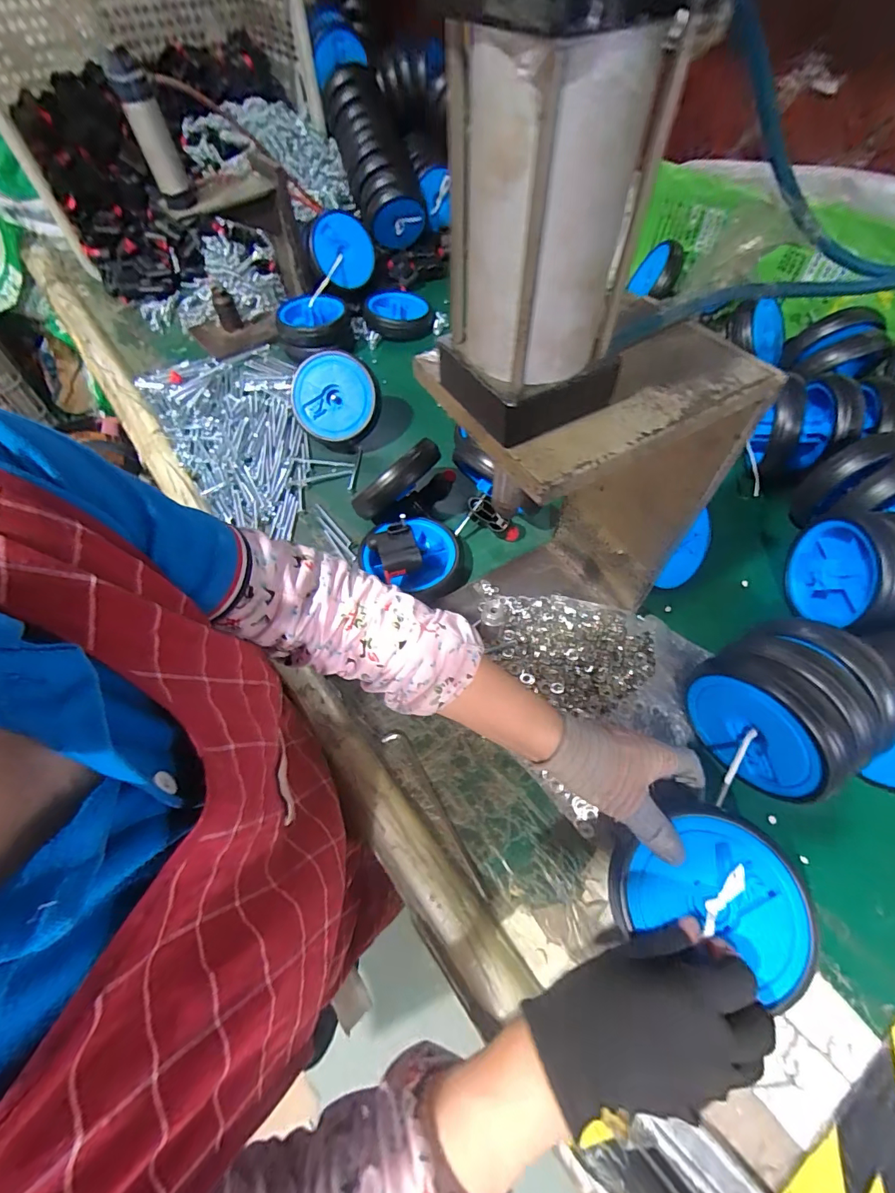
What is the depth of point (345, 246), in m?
0.862
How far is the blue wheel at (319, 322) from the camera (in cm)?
84.2
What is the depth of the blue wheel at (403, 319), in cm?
90.1
